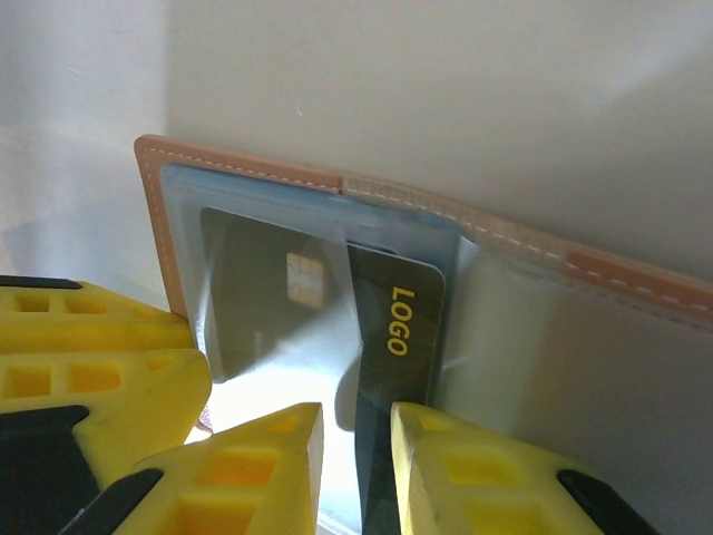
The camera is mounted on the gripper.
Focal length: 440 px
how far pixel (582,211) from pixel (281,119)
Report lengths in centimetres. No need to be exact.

approx. 6 centimetres

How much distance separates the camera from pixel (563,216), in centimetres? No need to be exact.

approx. 7 centimetres

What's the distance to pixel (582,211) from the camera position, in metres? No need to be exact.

approx. 0.06 metres

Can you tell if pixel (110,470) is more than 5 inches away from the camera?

nope

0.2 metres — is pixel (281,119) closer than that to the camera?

yep

